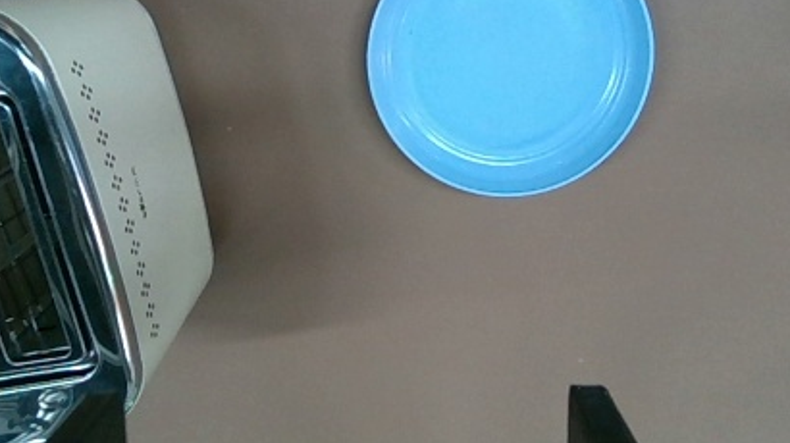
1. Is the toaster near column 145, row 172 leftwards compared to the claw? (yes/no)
Yes
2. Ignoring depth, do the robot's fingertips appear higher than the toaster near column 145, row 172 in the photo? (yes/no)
No
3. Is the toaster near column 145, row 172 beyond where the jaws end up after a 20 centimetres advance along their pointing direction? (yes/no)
Yes
